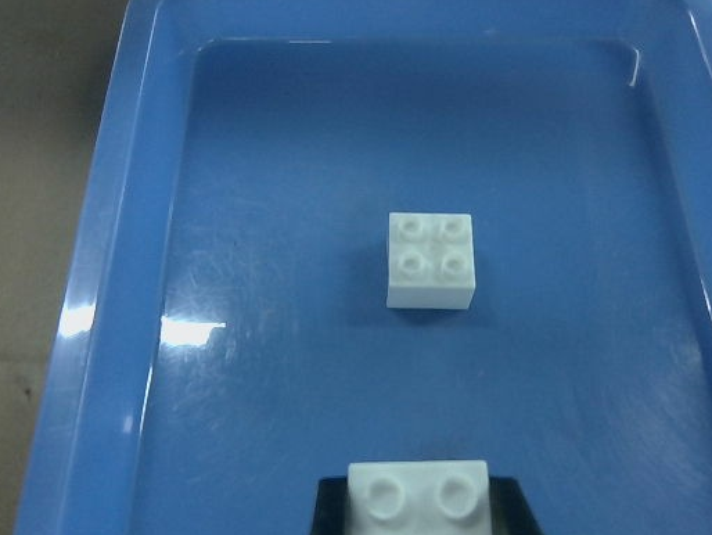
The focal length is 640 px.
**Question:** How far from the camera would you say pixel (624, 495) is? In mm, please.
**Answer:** I'd say 218 millimetres.

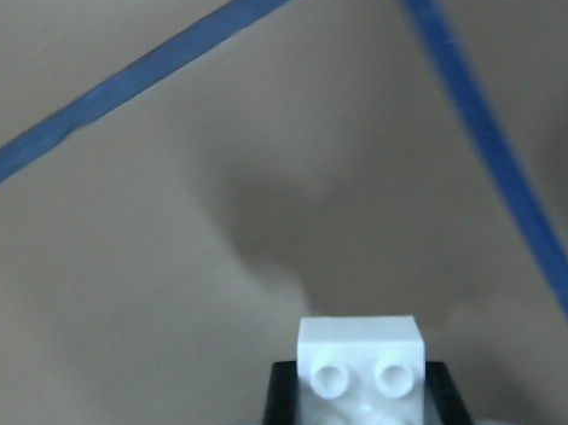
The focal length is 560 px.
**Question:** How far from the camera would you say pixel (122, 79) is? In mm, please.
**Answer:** I'd say 196 millimetres.

